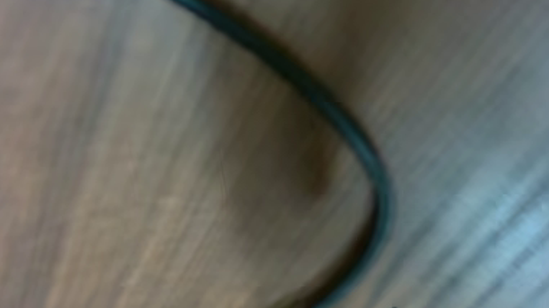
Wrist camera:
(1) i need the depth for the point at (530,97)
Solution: ~10.0 cm
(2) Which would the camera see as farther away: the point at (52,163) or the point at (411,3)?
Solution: the point at (52,163)
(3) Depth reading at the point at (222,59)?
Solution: ~10.9 cm
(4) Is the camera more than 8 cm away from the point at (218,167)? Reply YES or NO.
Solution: YES
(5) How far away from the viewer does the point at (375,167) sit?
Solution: ~11.3 cm
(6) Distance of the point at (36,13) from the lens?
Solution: ~11.3 cm
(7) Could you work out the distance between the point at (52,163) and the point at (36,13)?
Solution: ~4.0 cm
